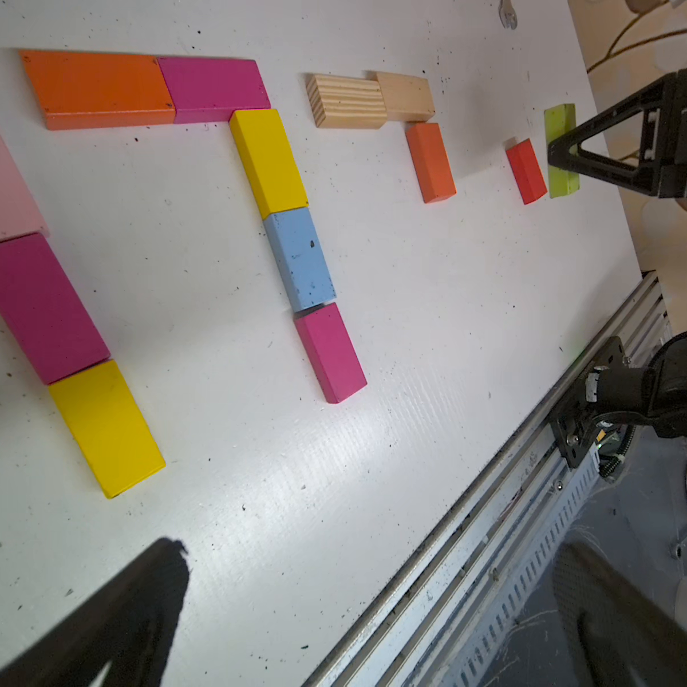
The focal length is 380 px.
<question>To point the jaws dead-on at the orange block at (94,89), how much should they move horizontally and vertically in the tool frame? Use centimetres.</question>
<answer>14.0 cm to the left and 10.7 cm up.</answer>
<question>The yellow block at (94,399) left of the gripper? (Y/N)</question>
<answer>Y.</answer>
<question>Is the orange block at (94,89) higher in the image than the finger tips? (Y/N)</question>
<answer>Y.</answer>
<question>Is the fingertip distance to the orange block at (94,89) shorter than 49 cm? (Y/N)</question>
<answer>Y.</answer>
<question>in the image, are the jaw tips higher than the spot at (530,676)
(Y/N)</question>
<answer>Y.</answer>
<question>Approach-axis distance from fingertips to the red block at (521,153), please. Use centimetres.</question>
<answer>39.2 cm.</answer>
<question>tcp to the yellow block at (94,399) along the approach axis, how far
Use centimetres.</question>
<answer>8.9 cm.</answer>
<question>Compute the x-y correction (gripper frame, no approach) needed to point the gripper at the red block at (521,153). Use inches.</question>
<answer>6.4 in to the right and 2.8 in up.</answer>
